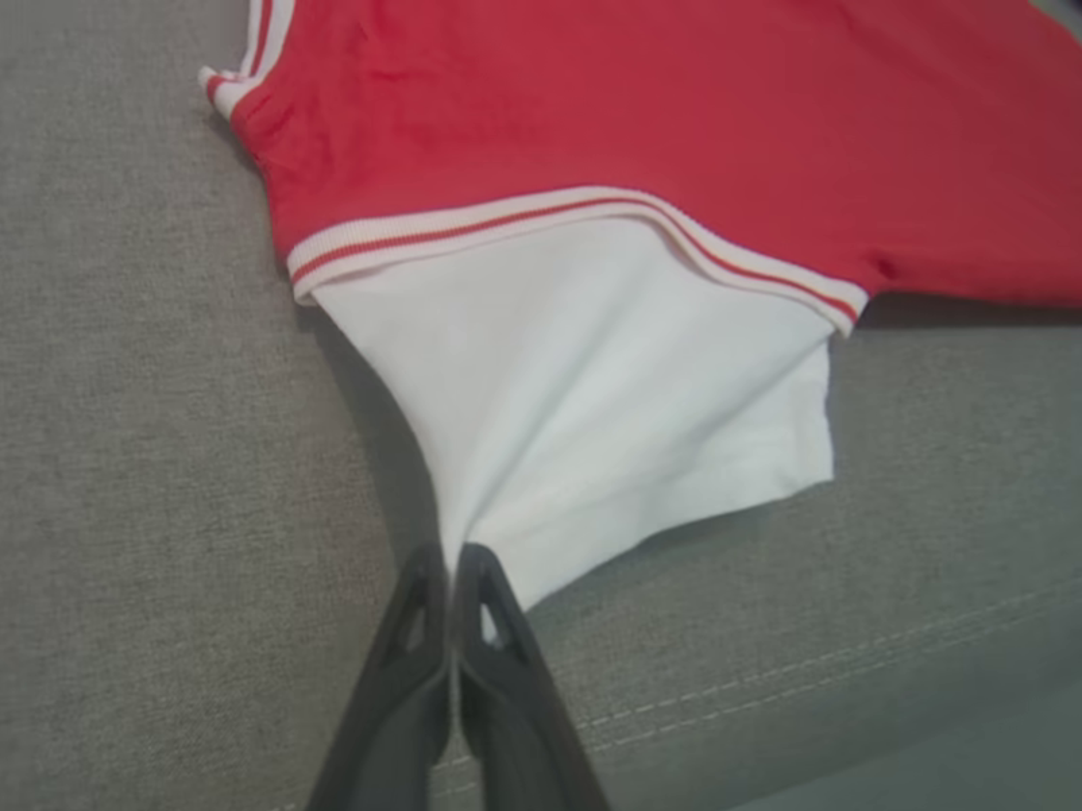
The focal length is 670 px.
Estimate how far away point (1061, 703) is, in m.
0.197
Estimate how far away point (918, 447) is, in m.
0.205
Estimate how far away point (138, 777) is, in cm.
13.9
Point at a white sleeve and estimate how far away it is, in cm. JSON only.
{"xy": [588, 393], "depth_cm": 15.1}
